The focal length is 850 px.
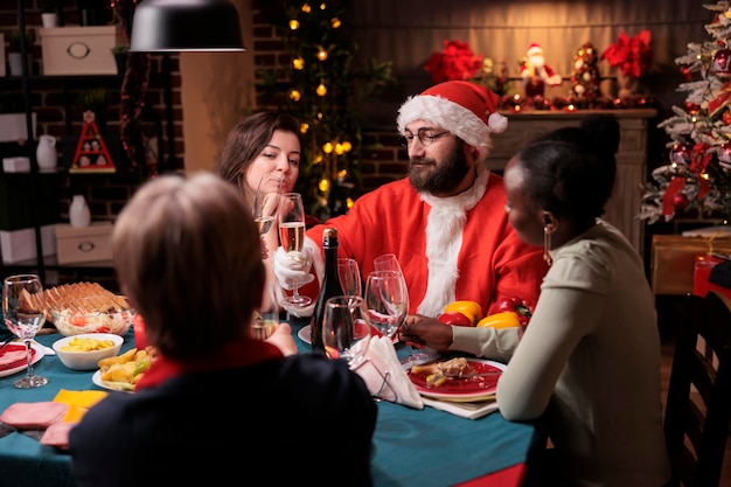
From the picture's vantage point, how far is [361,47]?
541cm

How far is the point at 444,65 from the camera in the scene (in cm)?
516

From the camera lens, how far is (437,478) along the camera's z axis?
4.35ft

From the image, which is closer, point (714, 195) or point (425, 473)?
point (425, 473)

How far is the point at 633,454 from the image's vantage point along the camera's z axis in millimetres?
1597

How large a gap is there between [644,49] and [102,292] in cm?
380

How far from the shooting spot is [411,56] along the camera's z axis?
5371 millimetres

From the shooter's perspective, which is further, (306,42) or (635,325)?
(306,42)

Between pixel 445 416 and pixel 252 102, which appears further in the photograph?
pixel 252 102

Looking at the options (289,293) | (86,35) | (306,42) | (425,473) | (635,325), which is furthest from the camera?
(306,42)

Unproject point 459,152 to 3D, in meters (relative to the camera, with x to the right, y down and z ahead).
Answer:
(0.29, -0.28, 2.58)

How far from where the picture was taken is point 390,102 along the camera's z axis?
5.41 meters

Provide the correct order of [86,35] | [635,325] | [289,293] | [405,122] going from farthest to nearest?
[86,35] → [405,122] → [289,293] → [635,325]

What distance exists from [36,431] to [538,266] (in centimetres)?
139

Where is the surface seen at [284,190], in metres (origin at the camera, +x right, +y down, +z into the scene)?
(-0.26, -0.17, 2.73)

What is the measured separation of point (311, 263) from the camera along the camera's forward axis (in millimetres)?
2145

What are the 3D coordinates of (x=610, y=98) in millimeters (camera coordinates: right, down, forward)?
(1454, -861, 5027)

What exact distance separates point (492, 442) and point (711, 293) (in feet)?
2.03

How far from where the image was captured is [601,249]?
1556 mm

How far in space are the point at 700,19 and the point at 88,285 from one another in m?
4.15

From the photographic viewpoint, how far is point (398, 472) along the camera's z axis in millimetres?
1343

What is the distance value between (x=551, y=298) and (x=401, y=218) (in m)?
1.19

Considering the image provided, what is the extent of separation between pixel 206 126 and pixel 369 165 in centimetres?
119
